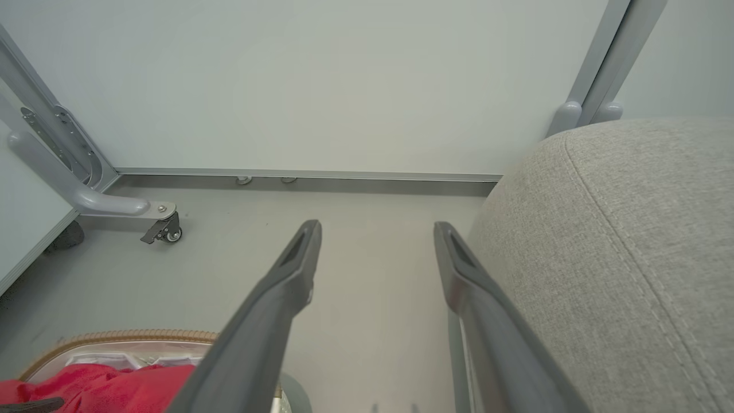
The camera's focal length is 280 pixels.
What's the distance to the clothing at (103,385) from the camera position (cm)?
23.4
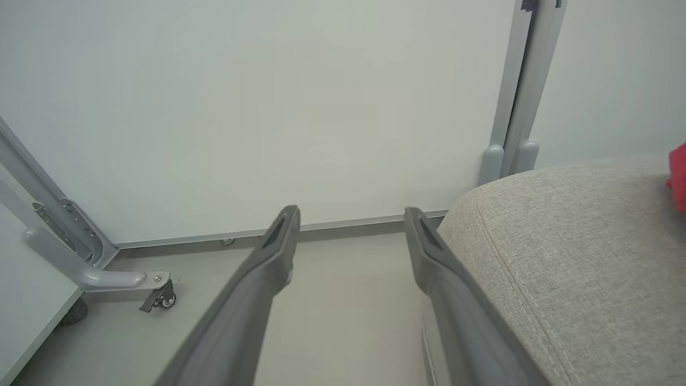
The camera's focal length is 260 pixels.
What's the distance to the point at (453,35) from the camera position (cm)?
40.7
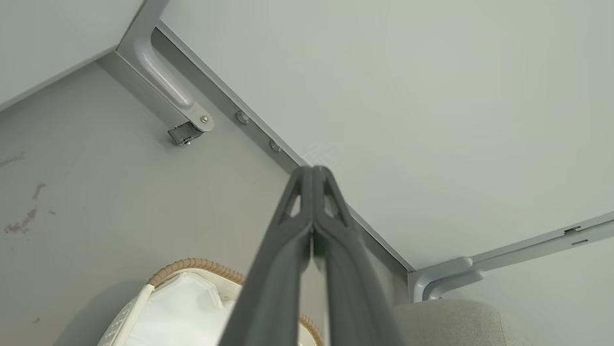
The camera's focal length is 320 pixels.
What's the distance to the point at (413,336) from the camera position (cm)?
62.3
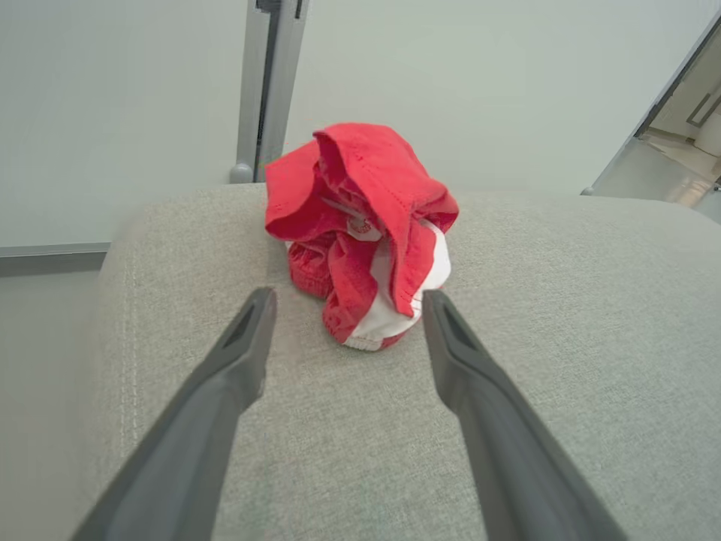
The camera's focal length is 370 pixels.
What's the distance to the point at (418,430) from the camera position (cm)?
20.5
